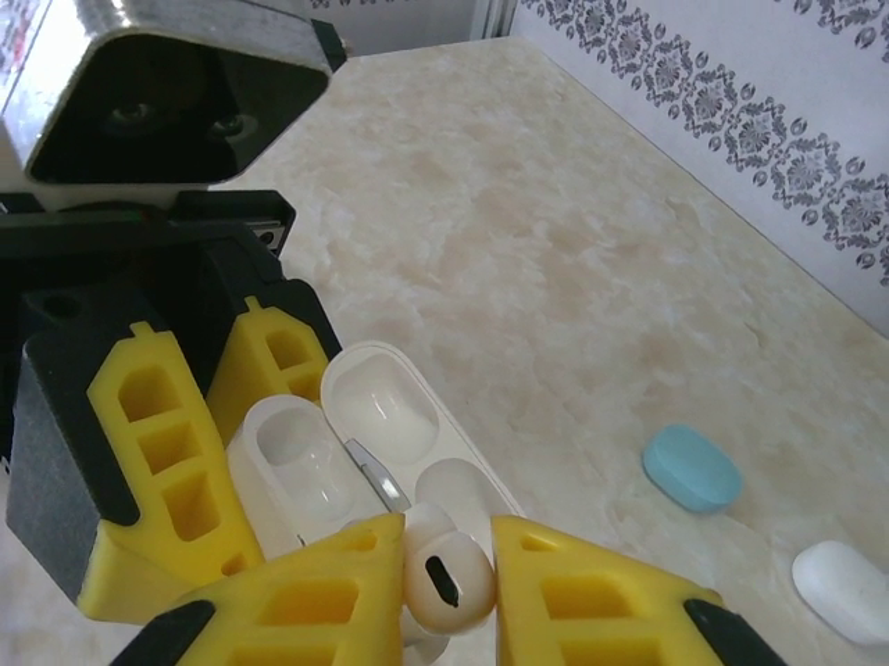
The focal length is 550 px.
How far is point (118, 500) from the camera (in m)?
0.093
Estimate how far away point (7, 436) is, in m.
0.125
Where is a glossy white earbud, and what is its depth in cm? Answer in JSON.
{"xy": [449, 580], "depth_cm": 8.2}
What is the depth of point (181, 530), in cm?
10.4
